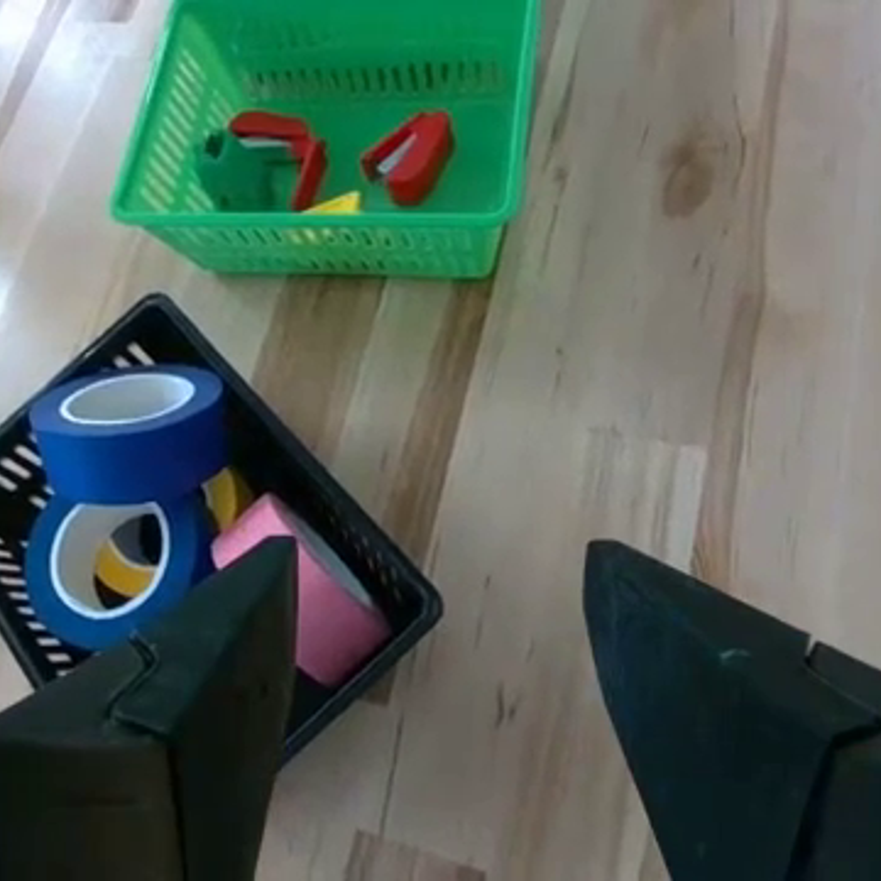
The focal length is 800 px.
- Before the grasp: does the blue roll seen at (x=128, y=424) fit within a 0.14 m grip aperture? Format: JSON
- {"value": true}
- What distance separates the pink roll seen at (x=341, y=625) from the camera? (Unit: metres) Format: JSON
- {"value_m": 0.235}
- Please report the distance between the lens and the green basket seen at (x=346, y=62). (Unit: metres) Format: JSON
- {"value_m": 0.352}
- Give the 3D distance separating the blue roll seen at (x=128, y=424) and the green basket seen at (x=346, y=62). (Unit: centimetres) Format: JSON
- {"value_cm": 20.3}
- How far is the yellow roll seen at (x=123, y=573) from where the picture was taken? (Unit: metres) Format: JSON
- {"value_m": 0.277}
